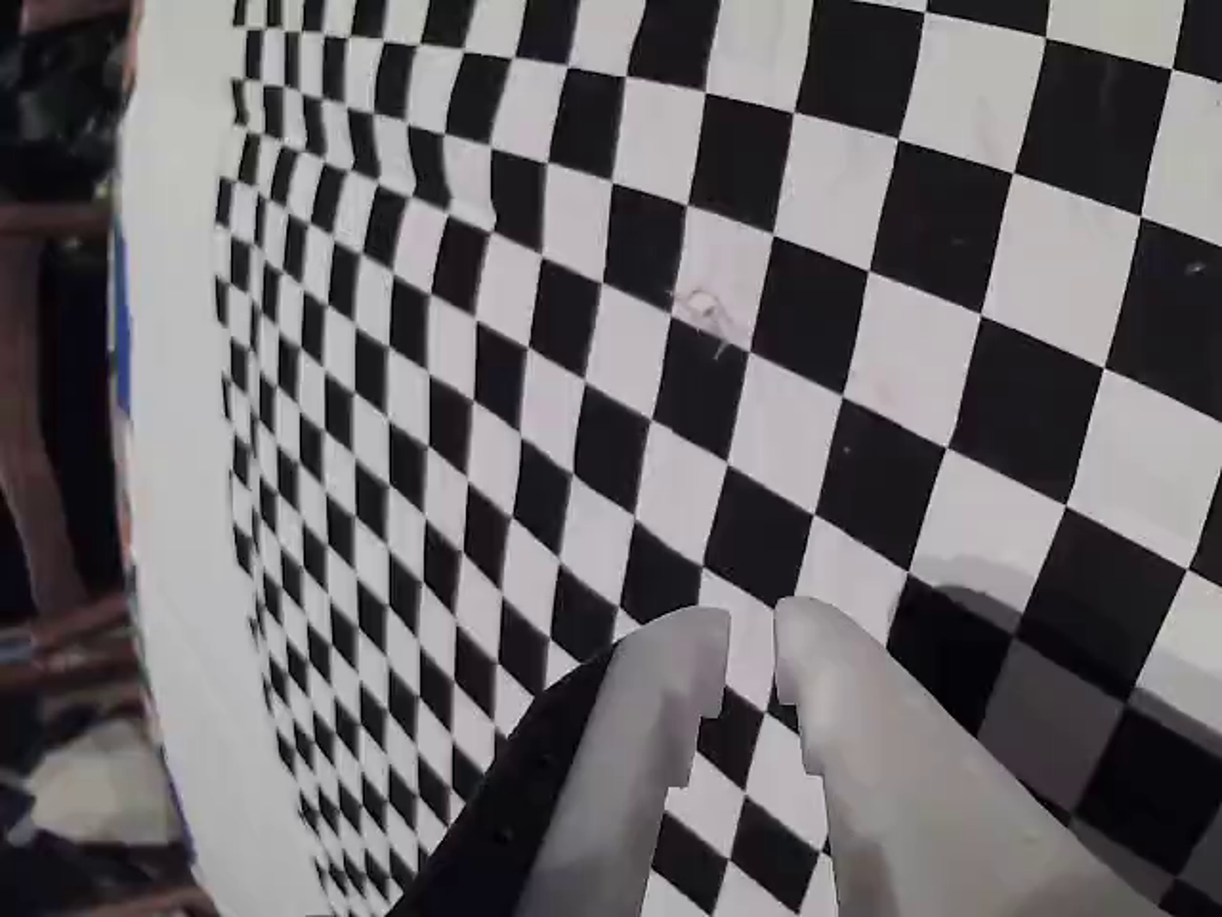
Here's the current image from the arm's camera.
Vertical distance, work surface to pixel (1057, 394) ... 0 in.
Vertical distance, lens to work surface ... 5 in.
